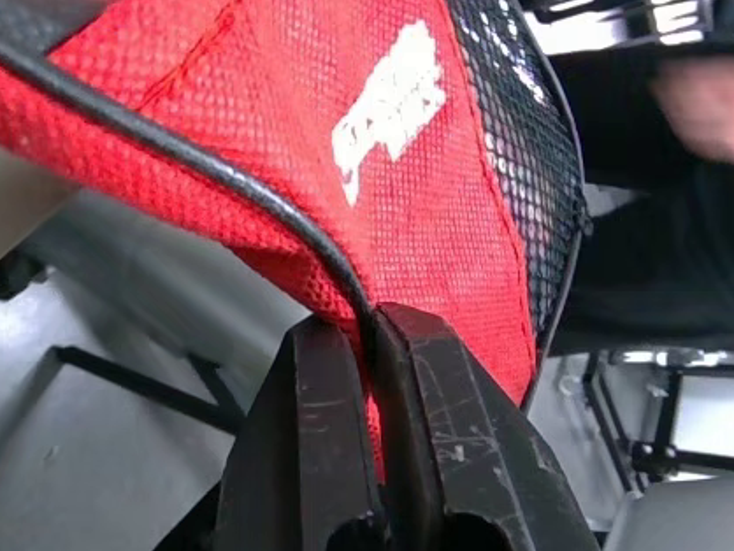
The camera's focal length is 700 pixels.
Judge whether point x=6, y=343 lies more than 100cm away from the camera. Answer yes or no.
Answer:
no
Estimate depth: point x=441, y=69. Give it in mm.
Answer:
I'd estimate 150mm.
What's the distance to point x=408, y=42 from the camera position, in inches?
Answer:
That's 5.4in.
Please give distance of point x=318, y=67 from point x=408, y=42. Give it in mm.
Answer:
Best guess: 45mm.
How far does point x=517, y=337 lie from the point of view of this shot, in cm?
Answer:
The camera is 17.3cm from point x=517, y=337.
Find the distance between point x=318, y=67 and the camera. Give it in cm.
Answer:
Close to 9.8cm.
